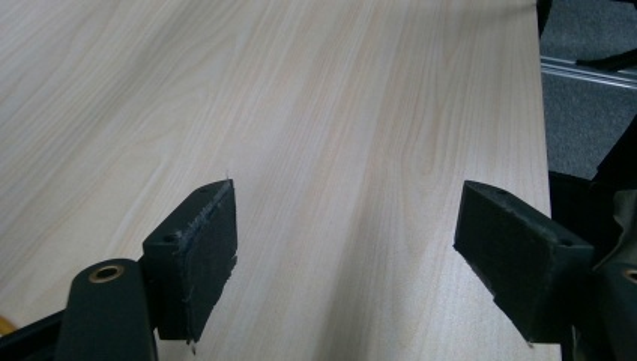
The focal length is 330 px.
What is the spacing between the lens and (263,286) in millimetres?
166

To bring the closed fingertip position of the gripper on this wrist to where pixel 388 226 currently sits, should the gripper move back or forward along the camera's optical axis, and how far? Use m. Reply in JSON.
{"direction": "forward", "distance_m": 0.068}

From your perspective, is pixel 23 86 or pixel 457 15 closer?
pixel 23 86

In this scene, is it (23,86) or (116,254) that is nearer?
(116,254)

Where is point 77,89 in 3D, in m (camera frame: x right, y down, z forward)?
(-0.177, -0.067, 0.237)

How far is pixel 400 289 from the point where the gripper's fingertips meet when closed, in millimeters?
76

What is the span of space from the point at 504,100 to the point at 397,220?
0.409ft

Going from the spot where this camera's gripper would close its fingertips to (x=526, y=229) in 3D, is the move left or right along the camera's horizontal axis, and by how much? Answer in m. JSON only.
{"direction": "right", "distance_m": 0.038}

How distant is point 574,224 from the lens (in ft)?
1.112

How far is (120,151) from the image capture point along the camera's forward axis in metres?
0.209

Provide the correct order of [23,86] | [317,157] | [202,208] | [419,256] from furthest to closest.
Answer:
[23,86]
[317,157]
[419,256]
[202,208]

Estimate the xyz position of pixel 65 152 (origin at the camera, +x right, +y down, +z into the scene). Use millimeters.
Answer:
(-163, -18, 209)

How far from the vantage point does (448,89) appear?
23.3cm

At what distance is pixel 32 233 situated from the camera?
0.181 metres

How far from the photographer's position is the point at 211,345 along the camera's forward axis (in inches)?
6.00

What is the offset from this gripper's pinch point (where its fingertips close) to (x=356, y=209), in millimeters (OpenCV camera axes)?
(12, 9, 73)

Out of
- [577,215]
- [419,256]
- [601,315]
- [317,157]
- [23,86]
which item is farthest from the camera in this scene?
[577,215]

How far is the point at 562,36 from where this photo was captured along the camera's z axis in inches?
48.57

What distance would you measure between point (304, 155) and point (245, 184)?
40mm

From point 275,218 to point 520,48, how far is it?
232 millimetres

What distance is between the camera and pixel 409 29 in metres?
0.268

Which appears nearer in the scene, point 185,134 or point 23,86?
point 185,134

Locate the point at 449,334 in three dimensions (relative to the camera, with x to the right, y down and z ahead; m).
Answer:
(0.062, 0.073, 0.153)

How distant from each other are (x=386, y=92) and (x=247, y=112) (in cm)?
9.9

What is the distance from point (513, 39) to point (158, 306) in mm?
303

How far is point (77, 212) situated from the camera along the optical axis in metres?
0.187

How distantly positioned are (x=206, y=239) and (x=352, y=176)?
129 millimetres
